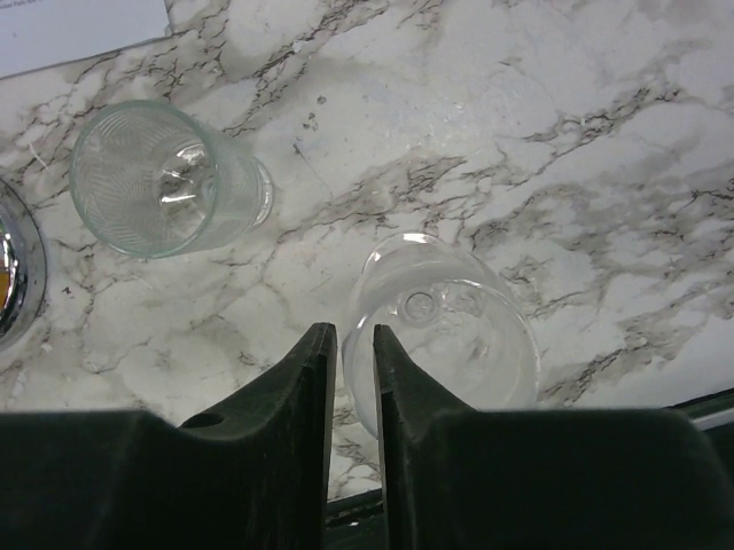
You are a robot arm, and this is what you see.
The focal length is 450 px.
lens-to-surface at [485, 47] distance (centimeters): 28.4
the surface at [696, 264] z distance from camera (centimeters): 29.9
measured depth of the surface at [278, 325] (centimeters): 31.6
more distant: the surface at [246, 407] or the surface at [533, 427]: surface at [246, 407]
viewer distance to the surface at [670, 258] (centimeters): 29.9
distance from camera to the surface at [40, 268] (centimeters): 31.2
